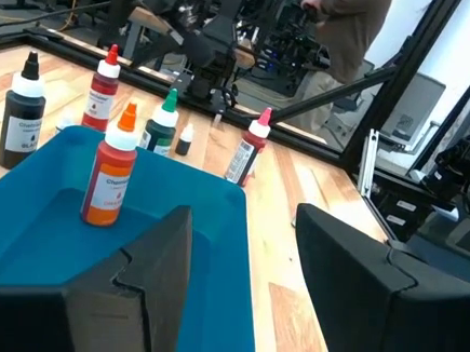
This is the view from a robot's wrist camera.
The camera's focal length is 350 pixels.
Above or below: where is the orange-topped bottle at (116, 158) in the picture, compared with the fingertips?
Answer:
The orange-topped bottle at (116, 158) appears above the fingertips in the picture.
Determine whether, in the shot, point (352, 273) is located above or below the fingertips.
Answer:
In the shot, point (352, 273) is below the fingertips.
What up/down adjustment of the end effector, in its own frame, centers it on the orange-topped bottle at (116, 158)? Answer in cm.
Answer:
The TCP, moving up or down in the gripper's own frame to center on the orange-topped bottle at (116, 158), needs to go 4.4 centimeters down.
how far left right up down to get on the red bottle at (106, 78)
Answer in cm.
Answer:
Approximately 15.2 centimeters to the left and 0.2 centimeters up.
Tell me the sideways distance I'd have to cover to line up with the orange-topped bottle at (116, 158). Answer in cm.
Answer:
Around 9.5 centimeters to the left.
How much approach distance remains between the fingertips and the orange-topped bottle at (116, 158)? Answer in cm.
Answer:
18.4 centimeters forward.
